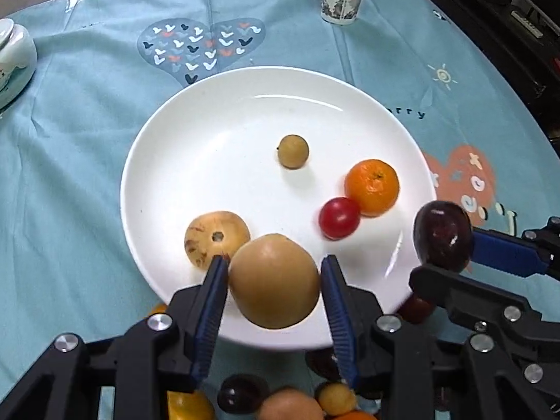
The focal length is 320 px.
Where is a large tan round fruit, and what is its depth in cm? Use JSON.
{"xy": [274, 280], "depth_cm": 11.1}
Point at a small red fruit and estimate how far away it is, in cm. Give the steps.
Pixel: (340, 218)
Edges: (319, 226), (359, 210)
Size in pixels = sqrt((359 - 319)^2 + (226 - 210)^2) = 43 px
Actual size ≈ 3.3 cm
Depth = focal length * actual size / size in pixels = 320 * 3.3 / 43 = 24.6 cm
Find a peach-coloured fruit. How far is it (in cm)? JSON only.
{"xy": [289, 417], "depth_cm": 16.1}
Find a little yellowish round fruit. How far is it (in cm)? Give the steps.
Pixel: (292, 151)
Edges: (293, 134), (293, 170)
Size in pixels = 170 - 134 = 36 px
Actual size ≈ 3.0 cm
Depth = focal length * actual size / size in pixels = 320 * 3.0 / 36 = 26.7 cm
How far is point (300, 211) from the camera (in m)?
0.259
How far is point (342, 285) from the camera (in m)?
0.098
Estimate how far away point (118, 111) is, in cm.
30.1
